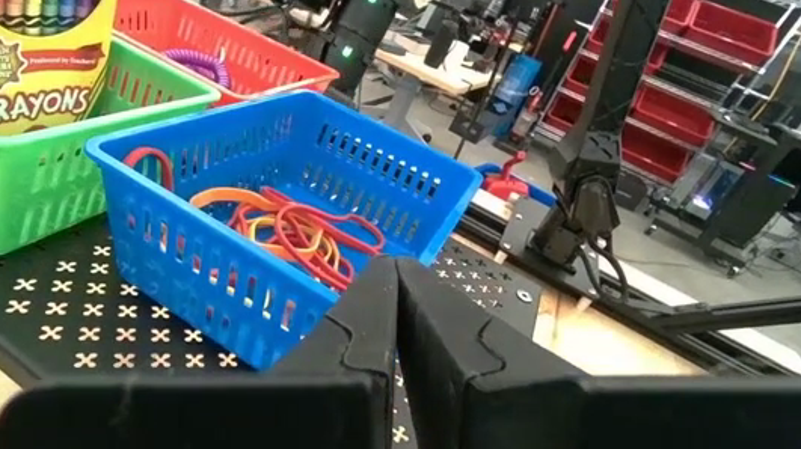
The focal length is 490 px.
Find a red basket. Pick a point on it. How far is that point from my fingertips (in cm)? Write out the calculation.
Where the fingertips would meet: at (396, 282), depth ≈ 11.0 cm
Red basket: at (730, 32), depth ≈ 347.8 cm
Ahead = object depth - fingertip depth = 347.8 - 11.0 = 336.8 cm
Right of the fingertips ≈ 272.4 cm
Down from the fingertips ≈ -120.8 cm
Straight-line distance = sqrt(ahead^2 + right^2 + down^2) = sqrt(336.8^2 + 272.4^2 + (-120.8)^2) = 449.7 cm
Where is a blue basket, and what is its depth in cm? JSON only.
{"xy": [291, 142], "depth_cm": 27.9}
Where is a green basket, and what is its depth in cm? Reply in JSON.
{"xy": [9, 187], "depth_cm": 15.4}
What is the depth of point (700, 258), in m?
3.263
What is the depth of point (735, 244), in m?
3.301
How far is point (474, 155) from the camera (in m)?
3.240
